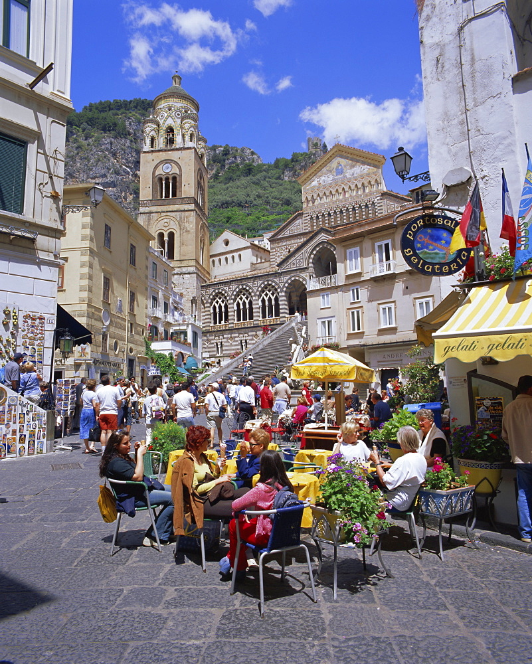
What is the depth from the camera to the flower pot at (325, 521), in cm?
403.9
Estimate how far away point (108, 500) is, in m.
4.89
